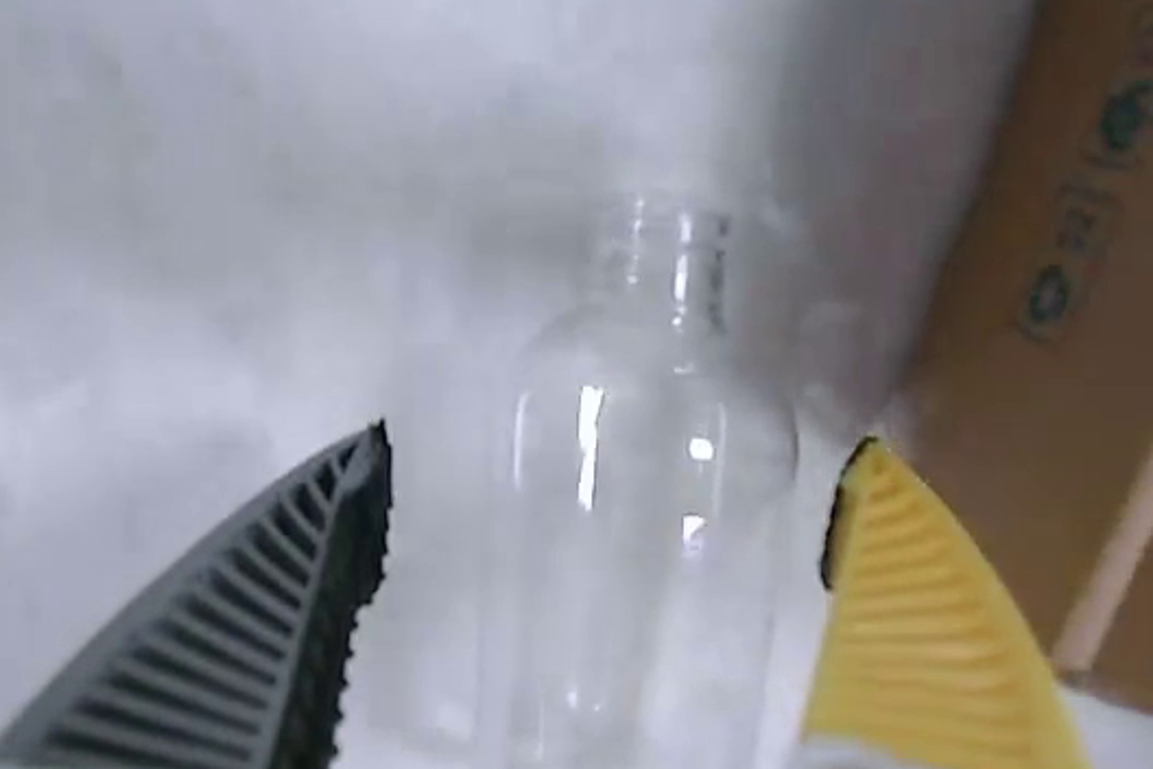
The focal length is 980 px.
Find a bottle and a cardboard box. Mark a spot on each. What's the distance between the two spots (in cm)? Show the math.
Bottle: pixel (638, 503), depth: about 16.0 cm
Cardboard box: pixel (1036, 389), depth: about 12.2 cm
Gap across the image: about 4.8 cm
Depth gap = 16.0 - 12.2 = 3.8 cm
Distance = sqrt(gap across the image^2 + depth gap^2) = sqrt(4.8^2 + 3.8^2) = 6.1 cm
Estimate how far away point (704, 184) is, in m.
0.15
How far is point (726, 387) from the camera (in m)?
0.16
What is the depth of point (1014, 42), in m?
0.14
